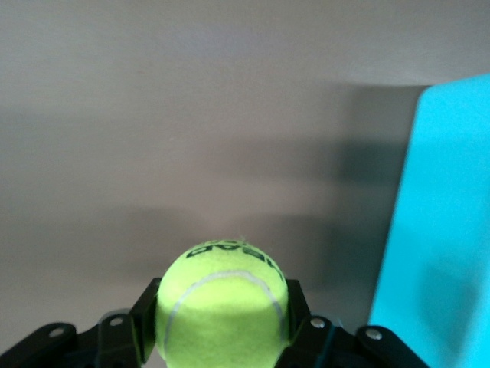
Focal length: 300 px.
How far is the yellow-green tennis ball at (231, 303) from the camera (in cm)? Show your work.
True size ≈ 5.7 cm
Edges: (157, 303), (287, 303)
Size in pixels = 287 − 157 = 130 px
Distance = focal length × true size / size in pixels = 300 × 5.7 / 130 = 13.2 cm
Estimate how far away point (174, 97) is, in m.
0.186
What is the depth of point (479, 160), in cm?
14.6
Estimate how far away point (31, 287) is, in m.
0.210
